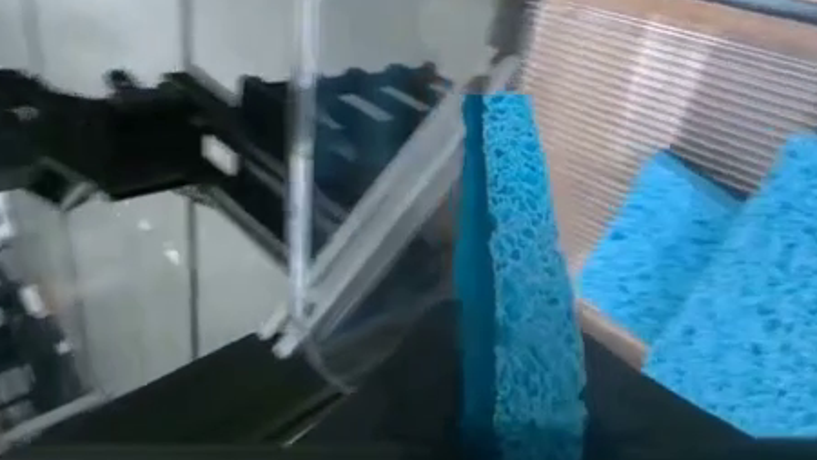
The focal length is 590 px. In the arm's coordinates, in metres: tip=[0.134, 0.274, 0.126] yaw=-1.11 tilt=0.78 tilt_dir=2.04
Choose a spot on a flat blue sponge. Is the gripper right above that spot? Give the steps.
Flat blue sponge: at (520, 255)
Spot straight below the gripper: (730, 184)
Offset right in the picture ≈ 0.016 m (as if seen from straight overhead; perspective puts the point's pixel left of the landing spot)
Offset up in the picture ≈ 0.023 m (as if seen from straight overhead; perspective puts the point's pixel below the landing spot)
Picture right, in the arm's axes = (cos(yaw), sin(yaw)) = (cos(-1.11), sin(-1.11)) = (0.445, -0.896)
Picture up, in the arm's axes = (-sin(yaw), cos(yaw)) = (0.896, 0.445)
Move = offset right × picture right + offset up × picture up = 0.016 × (0.445, -0.896) + 0.023 × (0.896, 0.445) = (0.028, -0.004) m
Target = tip + move = (0.134, 0.274) + (0.028, -0.004) = (0.162, 0.270) m
Length of the move = √(0.028² + (-0.004)²) = 0.028 m
Lined up (within 0.02 m)? 0.028 ≥ 0.02, so no
